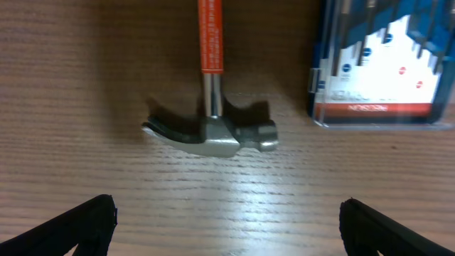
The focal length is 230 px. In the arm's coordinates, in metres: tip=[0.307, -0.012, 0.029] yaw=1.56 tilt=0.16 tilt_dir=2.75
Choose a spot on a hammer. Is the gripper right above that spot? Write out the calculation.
Hammer: pixel (222, 138)
Spot straight below the gripper: (223, 164)
Error right in the picture ≈ -0.001 m
Error up in the picture ≈ 0.021 m
Picture right, in the arm's axes = (cos(yaw), sin(yaw)) = (cos(1.56), sin(1.56)) = (0.011, 1.000)
Picture up, in the arm's axes = (-sin(yaw), cos(yaw)) = (-1.000, 0.011)
Move = error right · picture right + error up · picture up = -0.001 · (0.011, 1.000) + 0.021 · (-1.000, 0.011) = (-0.021, -0.001) m
Goal = tip + move = (0.307, -0.012) + (-0.021, -0.001) = (0.286, -0.013) m
Length of the move = √((-0.021)² + (-0.001)²) = 0.021 m
Lined up (within 0.02 m)? 0.021 ≥ 0.02, so no
